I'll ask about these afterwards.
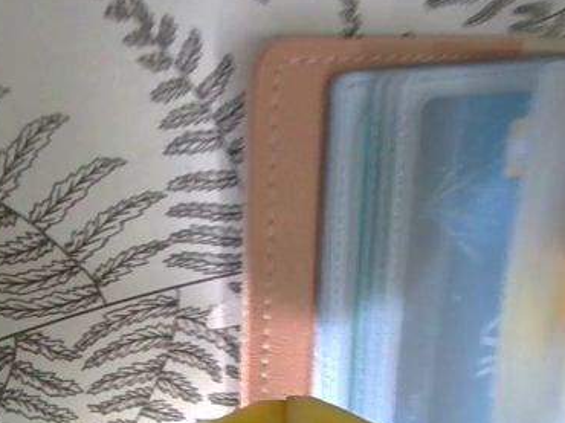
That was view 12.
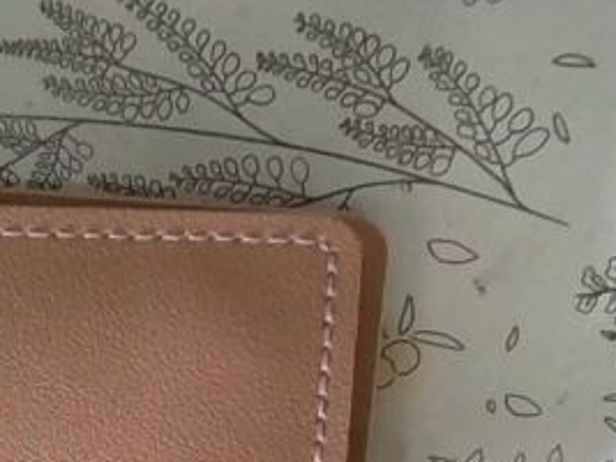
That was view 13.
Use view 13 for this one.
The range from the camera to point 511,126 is 118 mm.
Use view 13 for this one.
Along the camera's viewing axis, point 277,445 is 107 mm out.
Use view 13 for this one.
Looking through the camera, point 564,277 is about 121 mm away.
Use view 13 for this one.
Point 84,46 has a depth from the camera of 117 mm.
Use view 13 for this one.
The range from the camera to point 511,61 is 116 mm.
